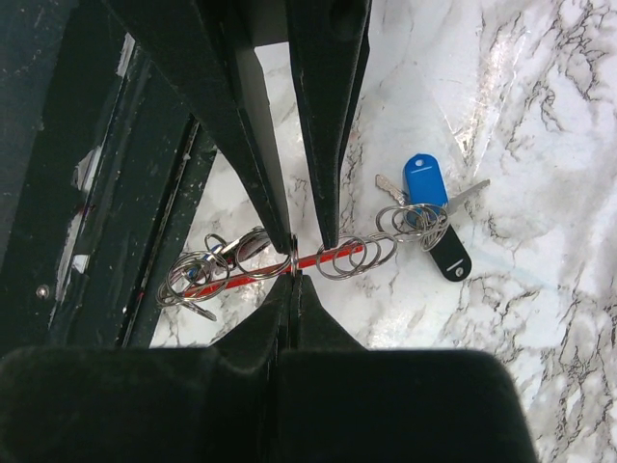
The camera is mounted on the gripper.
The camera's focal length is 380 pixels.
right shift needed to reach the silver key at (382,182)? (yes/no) Yes.
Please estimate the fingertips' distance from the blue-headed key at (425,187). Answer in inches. Approximately 5.3 in.
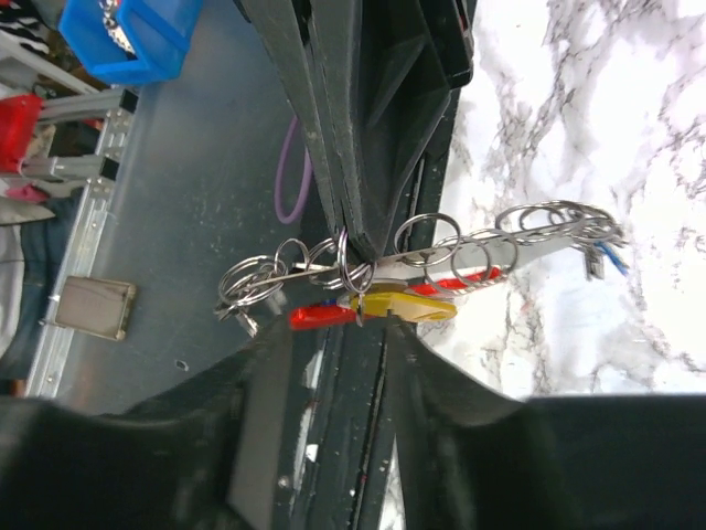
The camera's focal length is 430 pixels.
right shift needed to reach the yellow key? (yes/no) Yes.
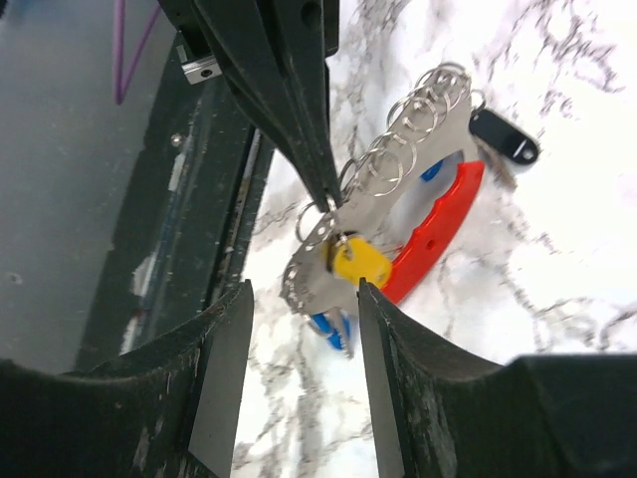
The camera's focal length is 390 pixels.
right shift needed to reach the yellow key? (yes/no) Yes.
